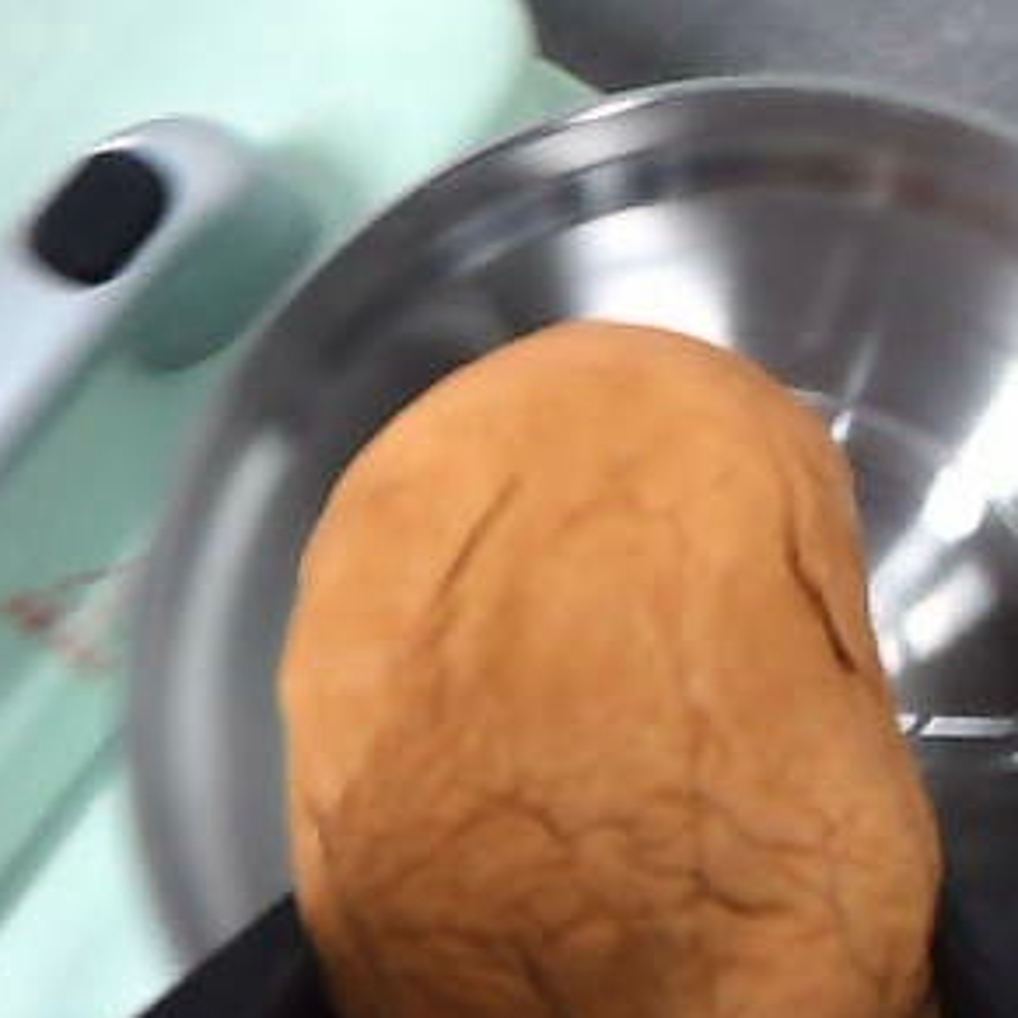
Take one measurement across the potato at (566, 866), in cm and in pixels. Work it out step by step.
Real size: about 4.6 cm
Edge pixels: (295, 882), (938, 845)
Size in the image = sqrt((938 - 295)^2 + (882 - 845)^2) = 644 px
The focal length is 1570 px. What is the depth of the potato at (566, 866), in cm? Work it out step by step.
Depth = focal length * real size / size in the image = 1570 * 4.6 / 644 = 11.2 cm
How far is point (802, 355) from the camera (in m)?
0.230
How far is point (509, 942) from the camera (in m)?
0.105
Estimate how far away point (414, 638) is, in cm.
11.2
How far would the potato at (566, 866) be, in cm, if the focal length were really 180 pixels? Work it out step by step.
Depth = focal length * real size / size in the image = 180 * 4.6 / 644 = 1.3 cm
